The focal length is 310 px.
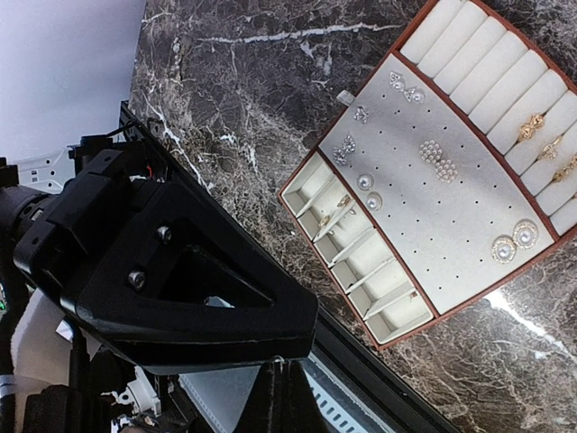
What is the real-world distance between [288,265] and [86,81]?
22.83 inches

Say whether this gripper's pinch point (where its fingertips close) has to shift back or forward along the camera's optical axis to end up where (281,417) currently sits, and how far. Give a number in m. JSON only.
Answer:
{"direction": "back", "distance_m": 0.030}

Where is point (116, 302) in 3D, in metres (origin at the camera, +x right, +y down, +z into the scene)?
(-0.053, 0.028, 0.088)

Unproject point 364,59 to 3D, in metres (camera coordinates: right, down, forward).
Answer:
(0.063, -0.117, 0.205)

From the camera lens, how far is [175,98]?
420 mm

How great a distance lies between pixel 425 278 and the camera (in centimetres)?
18.1

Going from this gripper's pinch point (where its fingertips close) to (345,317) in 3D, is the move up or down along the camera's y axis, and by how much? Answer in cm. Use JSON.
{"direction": "down", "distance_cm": 3.8}

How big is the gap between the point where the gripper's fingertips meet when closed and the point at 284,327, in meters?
0.016

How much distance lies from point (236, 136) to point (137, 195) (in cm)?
22.7

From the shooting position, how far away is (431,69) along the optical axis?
155mm

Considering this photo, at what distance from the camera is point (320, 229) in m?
0.242

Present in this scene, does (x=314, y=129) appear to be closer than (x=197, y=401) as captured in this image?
Yes

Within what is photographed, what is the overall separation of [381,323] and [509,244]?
123 mm

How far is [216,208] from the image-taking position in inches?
15.05

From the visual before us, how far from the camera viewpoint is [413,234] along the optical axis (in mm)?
183

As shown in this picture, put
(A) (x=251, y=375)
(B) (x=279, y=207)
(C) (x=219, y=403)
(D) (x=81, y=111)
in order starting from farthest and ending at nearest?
(D) (x=81, y=111)
(C) (x=219, y=403)
(A) (x=251, y=375)
(B) (x=279, y=207)

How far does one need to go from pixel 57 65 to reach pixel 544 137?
72.7 centimetres

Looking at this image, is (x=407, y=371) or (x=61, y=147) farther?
(x=61, y=147)

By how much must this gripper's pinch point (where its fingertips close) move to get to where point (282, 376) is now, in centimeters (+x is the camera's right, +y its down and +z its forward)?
(0.0, -0.6, -1.3)

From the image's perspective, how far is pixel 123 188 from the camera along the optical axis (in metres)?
0.112

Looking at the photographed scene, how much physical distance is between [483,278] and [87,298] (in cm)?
19.6

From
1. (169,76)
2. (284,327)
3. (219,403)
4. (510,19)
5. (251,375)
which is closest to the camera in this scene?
(284,327)

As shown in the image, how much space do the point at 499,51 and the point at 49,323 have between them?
0.253 meters

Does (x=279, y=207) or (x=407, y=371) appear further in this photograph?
(x=279, y=207)

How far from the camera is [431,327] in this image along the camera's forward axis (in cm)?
20.4

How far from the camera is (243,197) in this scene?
338 mm

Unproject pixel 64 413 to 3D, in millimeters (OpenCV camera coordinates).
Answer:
(-74, 67, 73)
